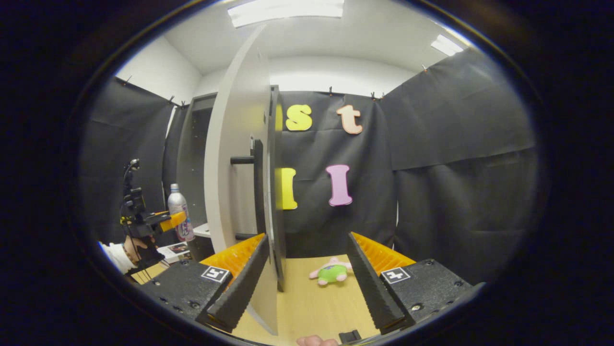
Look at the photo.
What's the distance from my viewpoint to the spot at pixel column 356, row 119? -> Around 104.6 centimetres.
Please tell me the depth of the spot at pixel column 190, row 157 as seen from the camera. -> Around 51.2 centimetres.
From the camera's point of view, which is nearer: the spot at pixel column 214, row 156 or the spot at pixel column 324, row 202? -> The spot at pixel column 214, row 156.
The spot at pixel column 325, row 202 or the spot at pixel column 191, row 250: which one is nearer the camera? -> The spot at pixel column 191, row 250.
